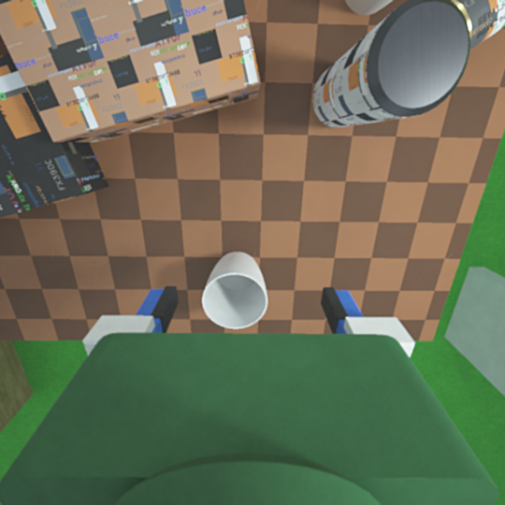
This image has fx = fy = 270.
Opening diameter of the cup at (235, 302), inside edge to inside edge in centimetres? 6.2 cm.
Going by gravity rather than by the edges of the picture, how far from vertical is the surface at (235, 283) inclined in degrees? 90°.
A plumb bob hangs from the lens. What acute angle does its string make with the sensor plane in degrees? 67°.
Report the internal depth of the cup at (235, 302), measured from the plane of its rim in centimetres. 6.5 cm.
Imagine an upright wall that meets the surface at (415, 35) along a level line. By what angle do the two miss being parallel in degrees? 90°.
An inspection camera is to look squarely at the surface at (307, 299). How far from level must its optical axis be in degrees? 90°.
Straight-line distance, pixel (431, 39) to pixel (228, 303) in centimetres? 27.0 cm.
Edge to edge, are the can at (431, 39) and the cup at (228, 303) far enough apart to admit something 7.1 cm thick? Yes.
